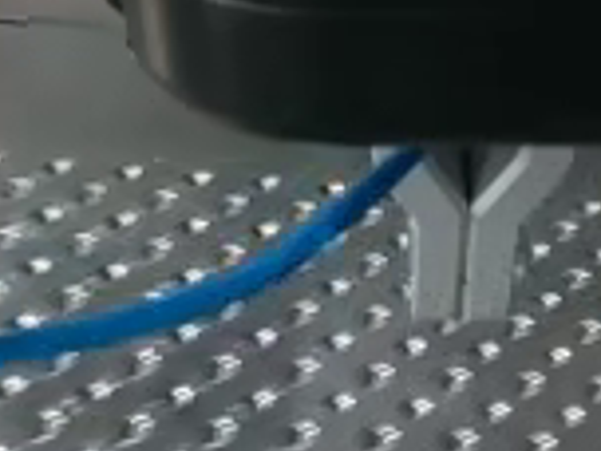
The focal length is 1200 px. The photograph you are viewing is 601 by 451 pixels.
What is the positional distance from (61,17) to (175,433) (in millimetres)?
172

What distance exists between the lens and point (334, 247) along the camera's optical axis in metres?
0.339

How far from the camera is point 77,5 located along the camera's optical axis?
409 millimetres

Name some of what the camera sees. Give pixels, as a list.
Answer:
- blue cable (116,322)

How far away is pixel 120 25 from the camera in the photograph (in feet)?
1.324

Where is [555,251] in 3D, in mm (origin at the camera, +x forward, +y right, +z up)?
(348, 75, -8)

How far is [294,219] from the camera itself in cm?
34.6

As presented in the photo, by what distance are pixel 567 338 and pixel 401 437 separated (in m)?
0.060

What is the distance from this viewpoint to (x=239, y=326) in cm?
31.4

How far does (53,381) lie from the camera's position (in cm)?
29.6

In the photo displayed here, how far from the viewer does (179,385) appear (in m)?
0.299

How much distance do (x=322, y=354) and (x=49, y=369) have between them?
0.223 feet

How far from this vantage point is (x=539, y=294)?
0.335 metres

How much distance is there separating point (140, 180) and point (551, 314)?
124 mm

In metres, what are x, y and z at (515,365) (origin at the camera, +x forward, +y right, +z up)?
(0.315, 0.057, -0.037)
